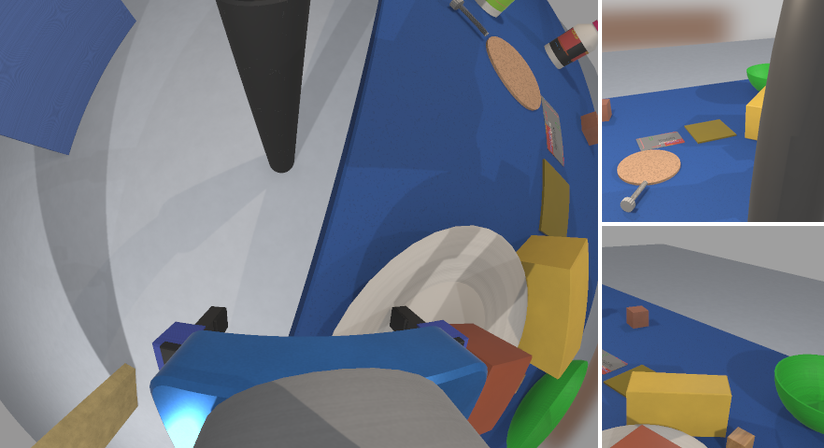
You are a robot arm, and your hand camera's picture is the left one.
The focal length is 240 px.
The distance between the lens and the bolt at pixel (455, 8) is 15.0 cm.
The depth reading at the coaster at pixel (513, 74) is 15.3 cm.
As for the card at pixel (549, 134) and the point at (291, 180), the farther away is the point at (291, 180).
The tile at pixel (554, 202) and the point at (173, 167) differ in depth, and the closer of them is the tile at pixel (554, 202).
